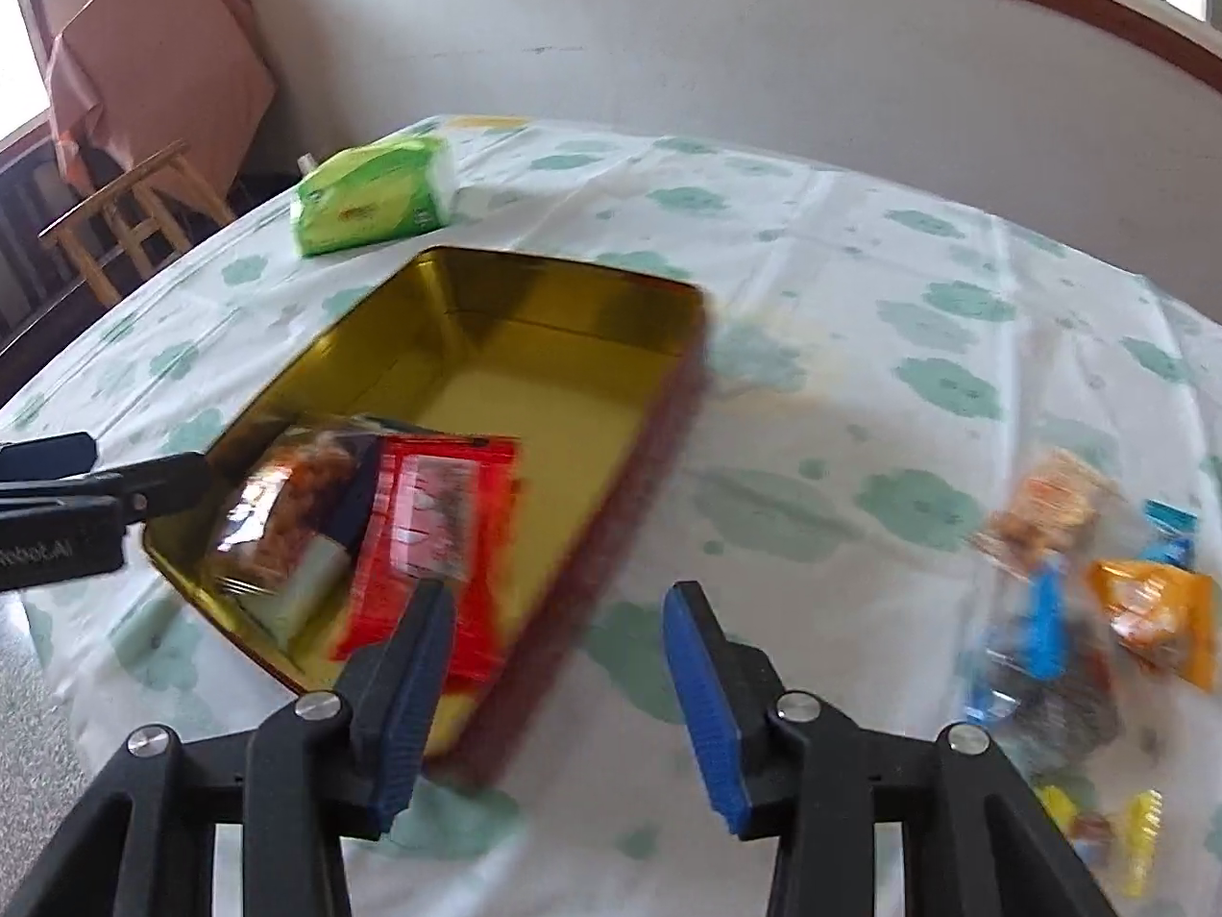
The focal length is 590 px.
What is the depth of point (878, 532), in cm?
22.3
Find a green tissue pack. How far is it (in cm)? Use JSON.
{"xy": [387, 189], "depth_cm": 43.4}
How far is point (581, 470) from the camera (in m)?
0.270
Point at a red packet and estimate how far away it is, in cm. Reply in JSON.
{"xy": [441, 515], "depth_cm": 19.9}
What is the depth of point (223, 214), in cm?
109.9
